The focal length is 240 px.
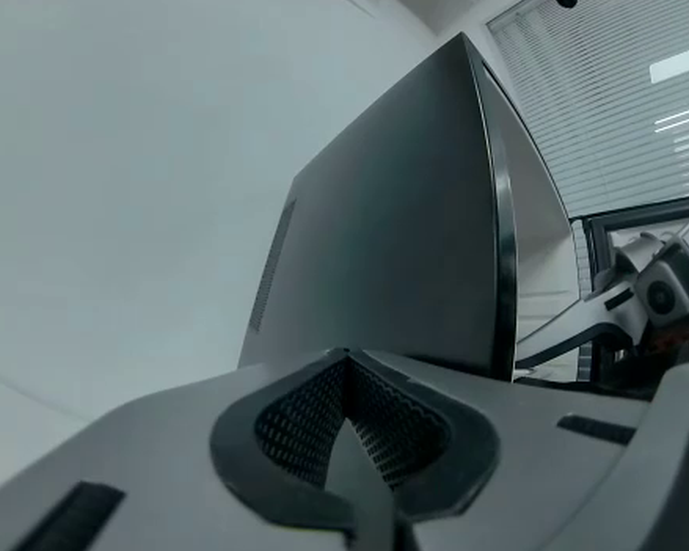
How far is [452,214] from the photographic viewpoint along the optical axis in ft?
0.389

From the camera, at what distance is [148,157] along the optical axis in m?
0.275

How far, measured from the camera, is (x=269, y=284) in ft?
1.015

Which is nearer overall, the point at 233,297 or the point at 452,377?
the point at 452,377

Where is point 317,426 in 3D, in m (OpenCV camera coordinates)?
(-0.010, 0.060, 0.089)

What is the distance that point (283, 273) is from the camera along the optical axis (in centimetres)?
27.7

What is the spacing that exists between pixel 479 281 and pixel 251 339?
0.294 m

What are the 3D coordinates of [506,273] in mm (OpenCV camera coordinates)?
(65, 1, 85)

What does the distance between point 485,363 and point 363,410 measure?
55mm

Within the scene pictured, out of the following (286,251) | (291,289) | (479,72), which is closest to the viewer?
(479,72)

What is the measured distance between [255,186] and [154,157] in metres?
0.173

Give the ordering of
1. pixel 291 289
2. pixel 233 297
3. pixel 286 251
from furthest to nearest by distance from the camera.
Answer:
pixel 233 297 → pixel 286 251 → pixel 291 289

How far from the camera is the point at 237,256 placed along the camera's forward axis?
13.88 inches

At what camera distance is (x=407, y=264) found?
13.1cm

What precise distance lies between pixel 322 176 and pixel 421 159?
15.6 centimetres

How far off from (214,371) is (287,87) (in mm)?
562

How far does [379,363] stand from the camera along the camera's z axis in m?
0.099

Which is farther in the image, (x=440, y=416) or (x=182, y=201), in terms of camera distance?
(x=182, y=201)

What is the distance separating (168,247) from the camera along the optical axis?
29.8cm

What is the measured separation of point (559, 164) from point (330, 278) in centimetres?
65.6

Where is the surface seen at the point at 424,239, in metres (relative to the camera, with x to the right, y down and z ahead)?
(0.044, -0.019, 0.126)

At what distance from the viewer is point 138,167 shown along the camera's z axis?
0.880 feet

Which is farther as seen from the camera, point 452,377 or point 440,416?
point 452,377
